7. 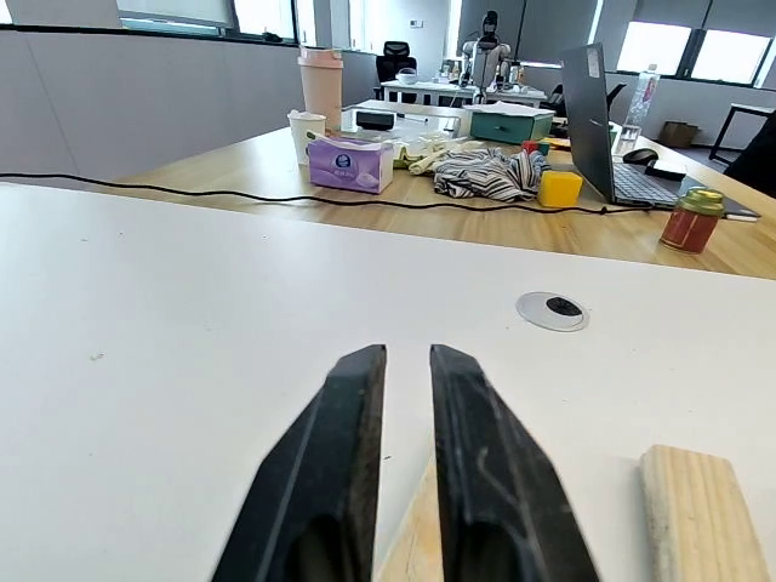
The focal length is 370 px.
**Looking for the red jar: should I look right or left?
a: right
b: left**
a

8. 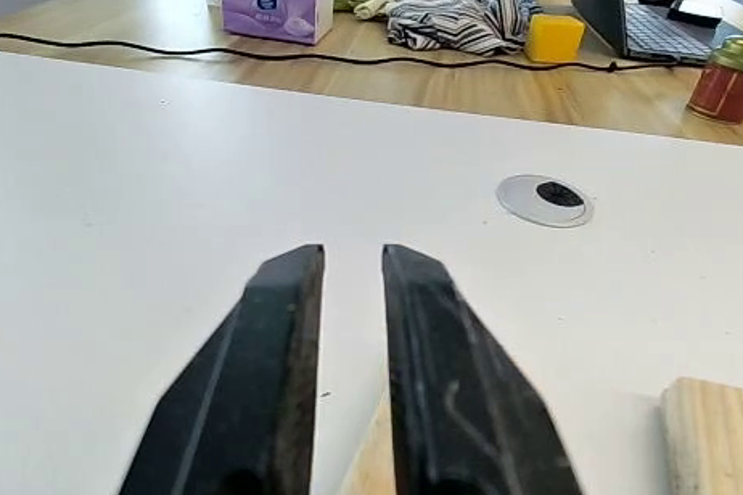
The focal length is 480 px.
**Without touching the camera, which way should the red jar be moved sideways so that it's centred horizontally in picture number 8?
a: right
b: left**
b

